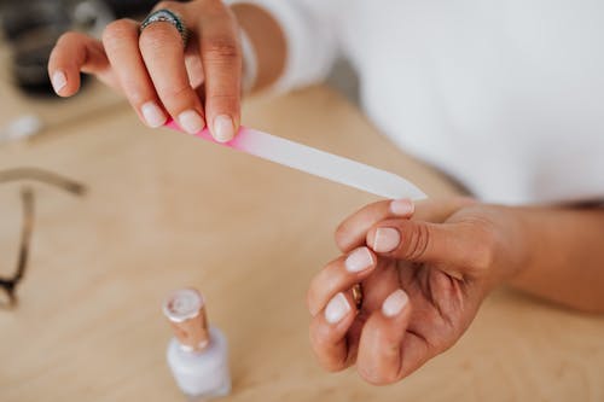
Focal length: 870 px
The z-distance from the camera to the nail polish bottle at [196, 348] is 436 millimeters.
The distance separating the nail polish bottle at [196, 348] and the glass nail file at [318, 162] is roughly 113 millimeters.
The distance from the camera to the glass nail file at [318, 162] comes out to 414 millimeters.
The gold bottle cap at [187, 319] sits 419 millimeters from the camera.
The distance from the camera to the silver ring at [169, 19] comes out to 451 millimeters.
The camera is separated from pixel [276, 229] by 545 millimeters.
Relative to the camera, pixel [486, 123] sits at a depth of 561 millimeters.
